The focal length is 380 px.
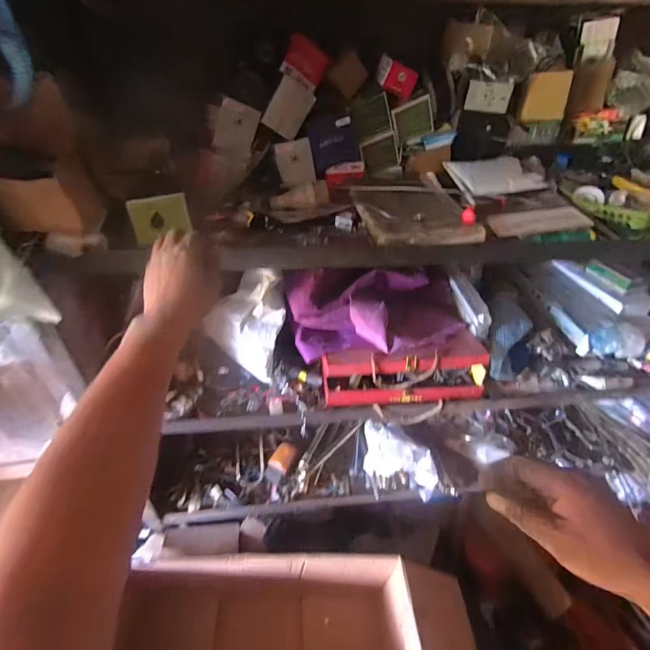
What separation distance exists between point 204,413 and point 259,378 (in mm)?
142

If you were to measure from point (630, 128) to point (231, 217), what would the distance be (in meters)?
0.867

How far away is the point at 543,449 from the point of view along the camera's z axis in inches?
48.69

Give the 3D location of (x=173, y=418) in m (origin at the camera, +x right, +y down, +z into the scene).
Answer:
(-0.316, 0.194, 0.795)

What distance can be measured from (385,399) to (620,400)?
0.997 metres

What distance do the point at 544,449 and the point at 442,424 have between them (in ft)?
1.109

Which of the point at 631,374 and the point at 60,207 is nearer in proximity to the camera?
the point at 60,207

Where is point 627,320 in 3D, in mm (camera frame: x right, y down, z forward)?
(792, -11, 1001)

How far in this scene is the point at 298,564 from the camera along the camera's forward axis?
928 millimetres

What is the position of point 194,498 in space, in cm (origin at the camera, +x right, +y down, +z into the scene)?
(-35.7, 47.7, 105.0)

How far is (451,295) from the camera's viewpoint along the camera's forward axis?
998 mm

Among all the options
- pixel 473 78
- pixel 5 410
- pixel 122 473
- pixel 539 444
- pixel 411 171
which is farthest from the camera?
pixel 5 410

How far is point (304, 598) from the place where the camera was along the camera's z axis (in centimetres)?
102.8

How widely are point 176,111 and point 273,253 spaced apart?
0.497 meters

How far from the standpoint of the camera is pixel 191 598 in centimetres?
99.3

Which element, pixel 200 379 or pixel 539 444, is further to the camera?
pixel 539 444

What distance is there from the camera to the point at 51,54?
684 mm

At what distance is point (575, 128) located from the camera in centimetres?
86.7

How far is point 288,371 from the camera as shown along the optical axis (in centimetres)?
90.9

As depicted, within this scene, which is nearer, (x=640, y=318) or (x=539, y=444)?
(x=640, y=318)

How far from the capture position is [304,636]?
38.68 inches

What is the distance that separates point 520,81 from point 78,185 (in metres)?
0.801

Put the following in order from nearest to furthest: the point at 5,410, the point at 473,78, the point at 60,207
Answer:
1. the point at 60,207
2. the point at 473,78
3. the point at 5,410
